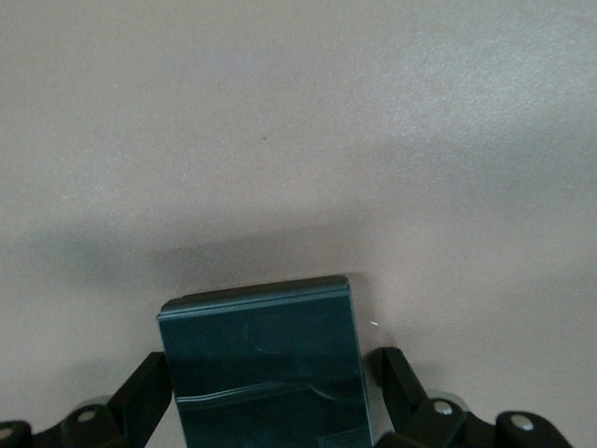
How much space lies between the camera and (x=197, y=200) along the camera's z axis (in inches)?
5.41

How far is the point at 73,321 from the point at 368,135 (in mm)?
139

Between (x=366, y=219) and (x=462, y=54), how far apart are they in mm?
67

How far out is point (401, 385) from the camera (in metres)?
0.120

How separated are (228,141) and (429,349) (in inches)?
4.36

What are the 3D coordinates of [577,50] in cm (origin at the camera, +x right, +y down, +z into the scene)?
(9.5, -6.0, 12.3)

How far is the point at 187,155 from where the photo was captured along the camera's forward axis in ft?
0.445

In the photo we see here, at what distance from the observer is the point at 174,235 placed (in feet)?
0.459

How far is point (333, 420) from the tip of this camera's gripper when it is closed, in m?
0.045

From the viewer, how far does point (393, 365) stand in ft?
0.434

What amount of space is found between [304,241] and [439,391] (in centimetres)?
7.8

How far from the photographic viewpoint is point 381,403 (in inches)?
5.65

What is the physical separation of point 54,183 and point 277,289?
9.7cm

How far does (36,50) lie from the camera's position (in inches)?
5.26

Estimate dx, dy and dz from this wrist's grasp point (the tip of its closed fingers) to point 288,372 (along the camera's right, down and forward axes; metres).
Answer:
(0.007, -0.009, -0.040)

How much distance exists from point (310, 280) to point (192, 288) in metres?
0.047

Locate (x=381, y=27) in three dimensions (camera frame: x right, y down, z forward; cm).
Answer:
(2.8, -6.9, 12.6)

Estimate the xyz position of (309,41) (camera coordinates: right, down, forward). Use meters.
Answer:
(0.003, -0.065, 0.128)

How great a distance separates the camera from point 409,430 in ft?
0.298

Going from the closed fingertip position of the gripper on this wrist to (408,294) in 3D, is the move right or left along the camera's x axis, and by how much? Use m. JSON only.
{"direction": "right", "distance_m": 0.052}

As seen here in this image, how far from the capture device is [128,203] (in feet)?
0.457

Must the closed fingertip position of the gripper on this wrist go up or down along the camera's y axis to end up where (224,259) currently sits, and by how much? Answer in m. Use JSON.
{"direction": "up", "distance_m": 0.047}
